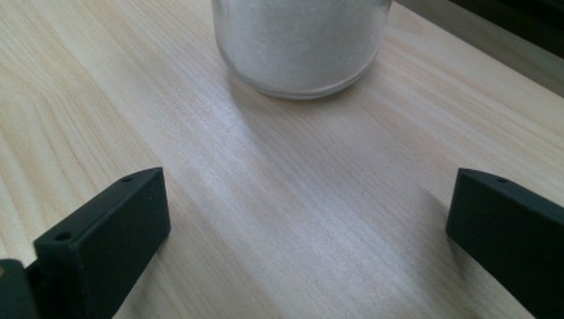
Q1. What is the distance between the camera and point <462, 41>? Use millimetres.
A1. 187 millimetres

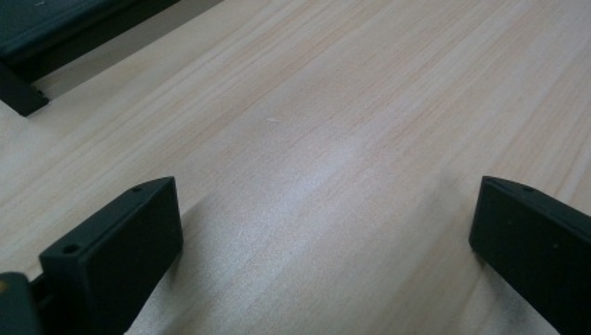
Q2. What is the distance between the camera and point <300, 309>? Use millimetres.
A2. 96 millimetres

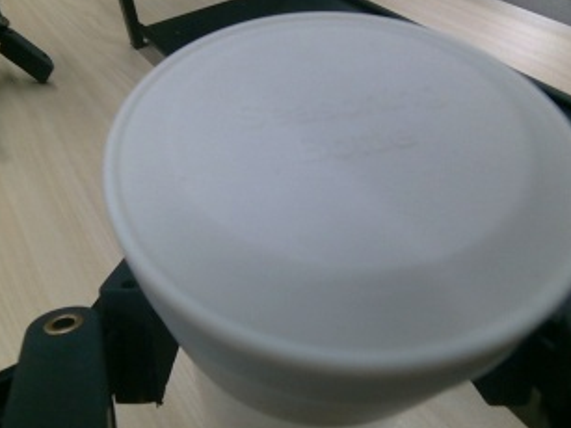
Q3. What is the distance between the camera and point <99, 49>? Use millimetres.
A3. 372 millimetres

